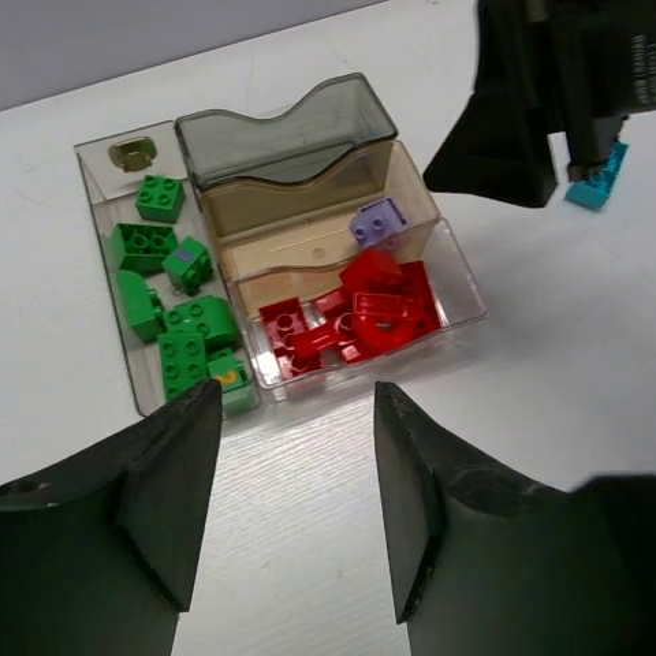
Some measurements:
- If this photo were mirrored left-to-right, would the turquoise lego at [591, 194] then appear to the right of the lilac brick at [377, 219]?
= no
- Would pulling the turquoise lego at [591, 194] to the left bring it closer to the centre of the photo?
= yes
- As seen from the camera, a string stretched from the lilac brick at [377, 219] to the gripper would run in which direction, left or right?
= left
